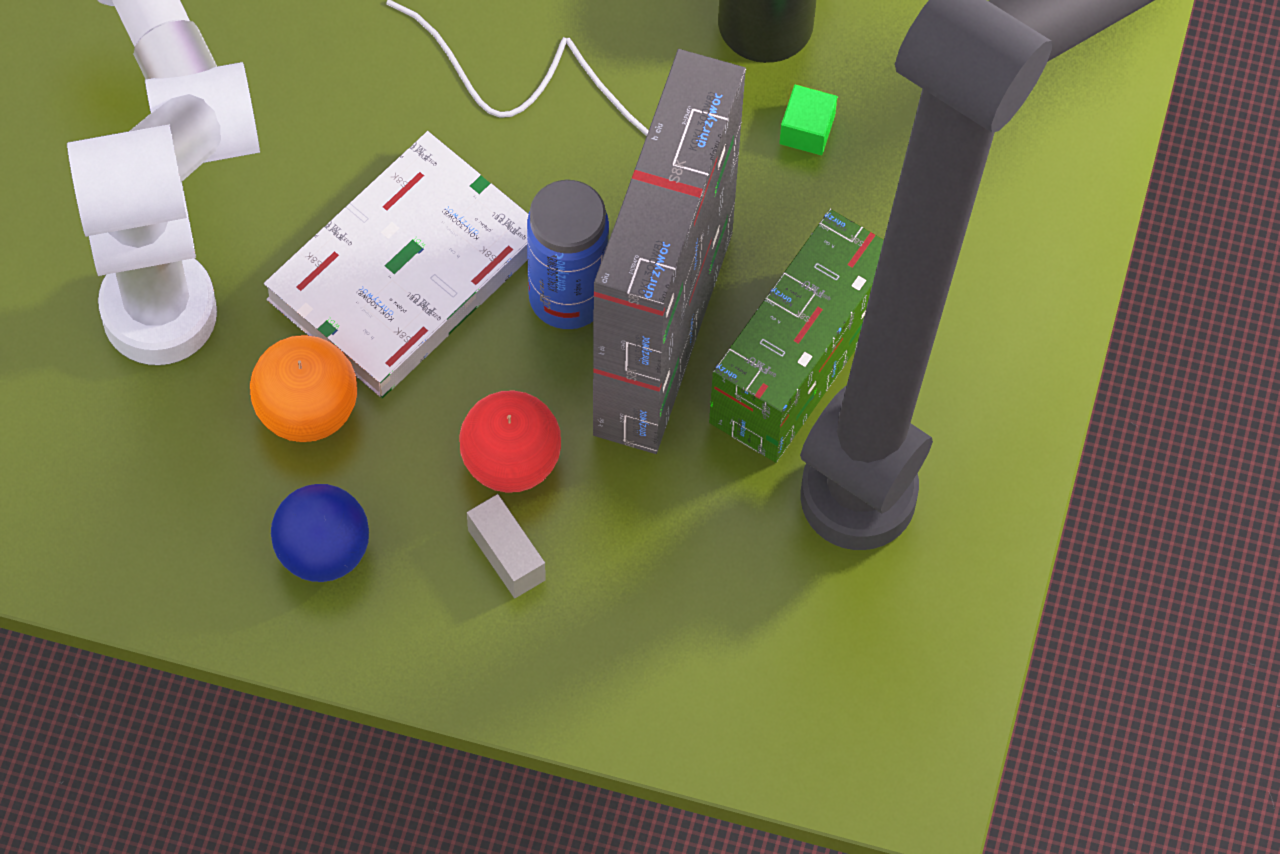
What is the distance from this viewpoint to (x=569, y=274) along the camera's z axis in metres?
2.863

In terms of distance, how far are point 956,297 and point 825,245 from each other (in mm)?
146

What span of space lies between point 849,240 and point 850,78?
221 mm

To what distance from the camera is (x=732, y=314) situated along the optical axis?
296.4 cm

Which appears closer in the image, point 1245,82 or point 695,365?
point 695,365

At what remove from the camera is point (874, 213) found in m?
3.003

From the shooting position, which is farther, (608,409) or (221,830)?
(221,830)

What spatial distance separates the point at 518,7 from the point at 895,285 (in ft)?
2.057

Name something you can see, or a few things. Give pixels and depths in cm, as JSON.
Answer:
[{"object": "box", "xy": [797, 338], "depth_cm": 284.9}, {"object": "book", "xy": [403, 263], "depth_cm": 294.6}]

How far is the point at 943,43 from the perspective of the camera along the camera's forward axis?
2.343 m

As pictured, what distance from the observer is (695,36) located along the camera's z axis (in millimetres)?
3069

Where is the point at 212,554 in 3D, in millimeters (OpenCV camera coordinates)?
(-328, 98, 2872)

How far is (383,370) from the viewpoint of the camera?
9.538ft

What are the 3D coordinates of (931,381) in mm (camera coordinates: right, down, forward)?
(229, -36, 2942)

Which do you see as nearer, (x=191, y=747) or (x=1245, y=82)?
(x=191, y=747)

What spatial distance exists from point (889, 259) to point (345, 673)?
0.568m

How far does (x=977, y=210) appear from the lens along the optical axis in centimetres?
300.6

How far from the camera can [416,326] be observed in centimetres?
292.3
